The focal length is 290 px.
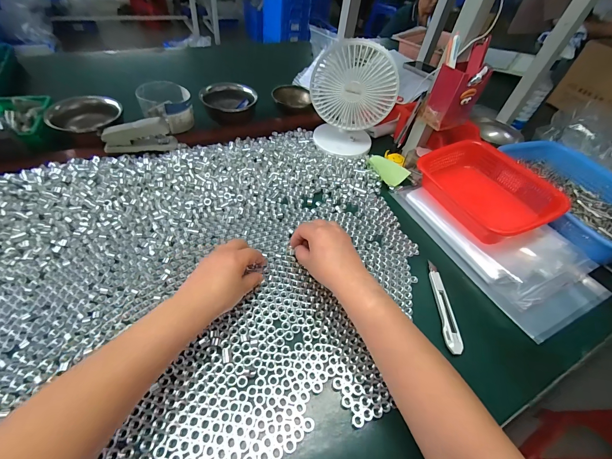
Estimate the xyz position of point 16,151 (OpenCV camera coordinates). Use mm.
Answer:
(-496, -134, 495)

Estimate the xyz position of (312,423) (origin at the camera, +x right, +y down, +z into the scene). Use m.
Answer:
(0.007, 0.207, 0.309)

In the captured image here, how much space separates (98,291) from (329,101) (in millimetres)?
510

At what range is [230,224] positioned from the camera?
48.1cm

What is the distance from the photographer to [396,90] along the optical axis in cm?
53.9

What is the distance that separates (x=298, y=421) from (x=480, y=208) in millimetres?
427

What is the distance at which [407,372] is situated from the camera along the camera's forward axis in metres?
0.29

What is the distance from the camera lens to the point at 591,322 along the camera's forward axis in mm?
429

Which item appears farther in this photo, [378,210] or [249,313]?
[378,210]

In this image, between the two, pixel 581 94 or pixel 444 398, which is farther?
pixel 581 94

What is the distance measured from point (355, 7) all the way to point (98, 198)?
0.68 metres

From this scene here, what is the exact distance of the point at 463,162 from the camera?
1.912 ft

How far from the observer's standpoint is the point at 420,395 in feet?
0.90

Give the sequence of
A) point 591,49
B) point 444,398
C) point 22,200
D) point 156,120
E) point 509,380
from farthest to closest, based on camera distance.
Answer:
point 591,49, point 156,120, point 22,200, point 509,380, point 444,398

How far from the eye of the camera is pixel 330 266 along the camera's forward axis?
34.9 cm

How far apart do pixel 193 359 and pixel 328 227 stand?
228 millimetres

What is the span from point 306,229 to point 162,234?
23.3 centimetres

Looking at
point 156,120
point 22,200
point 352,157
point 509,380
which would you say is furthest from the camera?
point 352,157

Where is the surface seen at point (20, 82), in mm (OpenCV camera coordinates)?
(-761, -391, 771)

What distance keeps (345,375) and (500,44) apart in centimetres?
273.8

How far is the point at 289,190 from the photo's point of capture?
54.8cm

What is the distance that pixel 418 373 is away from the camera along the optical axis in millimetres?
281

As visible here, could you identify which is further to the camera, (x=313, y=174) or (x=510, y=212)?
(x=313, y=174)
